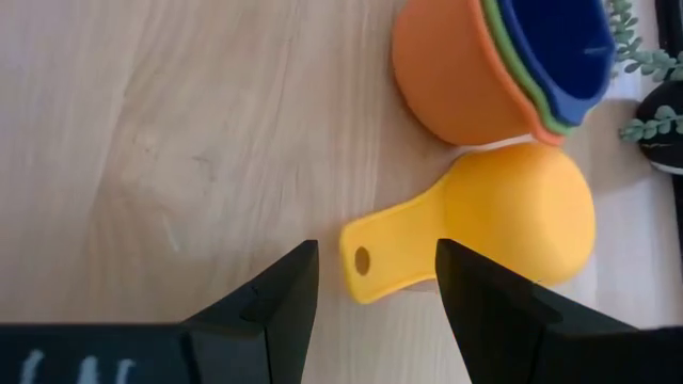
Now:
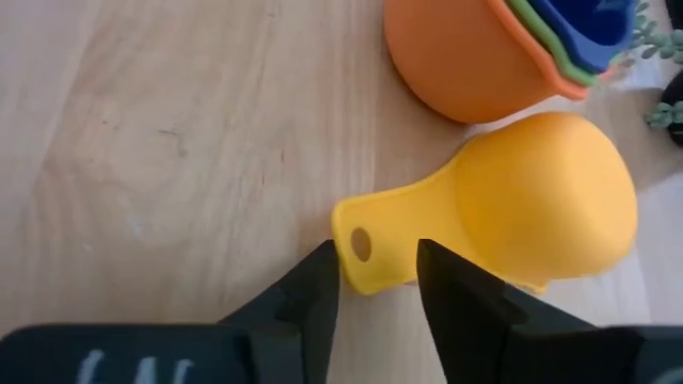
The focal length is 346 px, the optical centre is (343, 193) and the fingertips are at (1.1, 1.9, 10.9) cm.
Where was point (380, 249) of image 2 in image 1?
[376, 264]
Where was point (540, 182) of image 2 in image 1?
[515, 212]
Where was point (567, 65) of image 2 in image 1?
[548, 117]
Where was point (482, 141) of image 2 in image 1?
[469, 163]
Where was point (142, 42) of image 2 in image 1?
[177, 73]
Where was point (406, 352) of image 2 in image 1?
[392, 352]
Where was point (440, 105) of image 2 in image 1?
[436, 127]
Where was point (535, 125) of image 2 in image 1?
[516, 158]
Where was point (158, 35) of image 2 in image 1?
[190, 66]
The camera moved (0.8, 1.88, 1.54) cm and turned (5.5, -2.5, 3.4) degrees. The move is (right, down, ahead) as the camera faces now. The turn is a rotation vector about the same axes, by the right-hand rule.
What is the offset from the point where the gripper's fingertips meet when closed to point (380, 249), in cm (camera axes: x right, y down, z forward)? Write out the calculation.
Match in image 1: (376, 264)
Lens distortion: small
With the camera's turn undone = (376, 264) rotated by (-5.5, 2.5, -3.4) degrees = (398, 297)
Disparity in y = 297 - 249 = 48 px
Pixels from centre = 297 - 193 = 104 px
Depth = (focal length * move down - pixels from centre * move ahead) / disparity = (346 * 1.88 - 104 * 1.54) / 48 = (650.48 - 160.16) / 48 = 490.32 / 48 = 10.2 cm
Right of the camera = (x - centre x) * depth / focal length = (380 - 343) * 10.2 / 346 = 1.1 cm
Down from the camera = (y - centre y) * depth / focal length = (249 - 193) * 10.2 / 346 = 1.7 cm
Offset = (right, down, depth) - fingertips = (1.1, 1.7, 10.2) - (1.1, 1.9, 10.9) = (0.0, -0.2, -0.7) cm
Between the fingers? yes
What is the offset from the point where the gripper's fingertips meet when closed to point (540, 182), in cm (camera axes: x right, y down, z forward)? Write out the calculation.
Match in image 1: (515, 212)
Lens distortion: small
With the camera's turn undone = (515, 212) rotated by (-5.5, 2.5, -3.4) degrees = (538, 235)
Disparity in y = 235 - 182 = 53 px
Pixels from centre = 235 - 193 = 42 px
Depth = (focal length * move down - pixels from centre * move ahead) / disparity = (346 * 1.88 - 42 * 1.54) / 53 = (650.48 - 64.68) / 53 = 585.8 / 53 = 11.1 cm
Right of the camera = (x - centre x) * depth / focal length = (540 - 343) * 11.1 / 346 = 6.3 cm
Down from the camera = (y - centre y) * depth / focal length = (182 - 193) * 11.1 / 346 = -0.4 cm
Offset = (right, down, depth) - fingertips = (6.3, -0.4, 11.1) - (1.1, 1.9, 10.9) = (5.2, -2.3, 0.2) cm
Between the fingers? no
